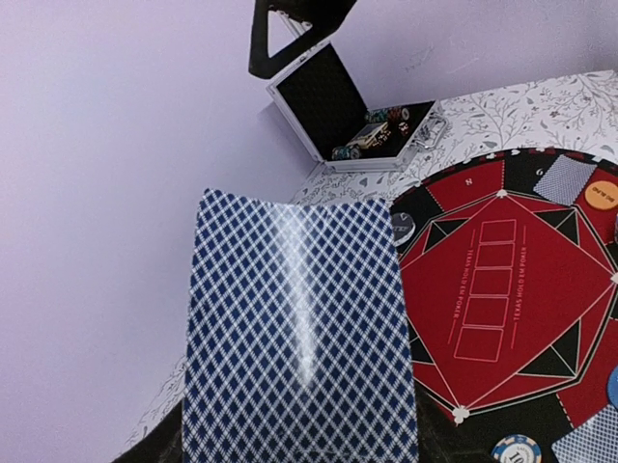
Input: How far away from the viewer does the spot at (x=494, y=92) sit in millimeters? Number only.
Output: 574
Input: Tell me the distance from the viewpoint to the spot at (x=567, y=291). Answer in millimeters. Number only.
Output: 252
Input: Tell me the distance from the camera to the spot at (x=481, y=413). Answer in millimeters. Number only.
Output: 232
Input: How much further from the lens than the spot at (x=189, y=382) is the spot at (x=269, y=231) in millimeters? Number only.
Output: 30
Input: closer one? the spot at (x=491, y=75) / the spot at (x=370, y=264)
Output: spot at (x=370, y=264)
